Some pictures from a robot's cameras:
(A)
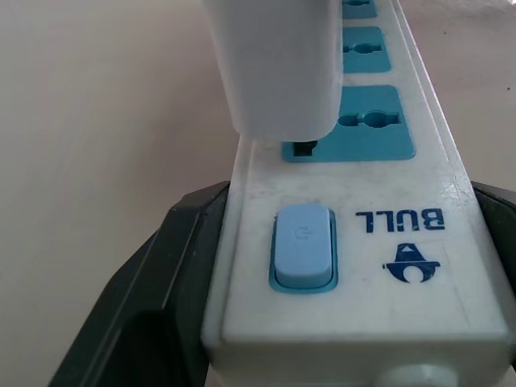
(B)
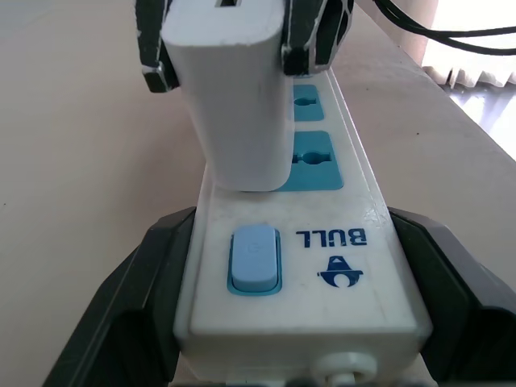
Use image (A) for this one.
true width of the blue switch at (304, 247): 1.1 centimetres
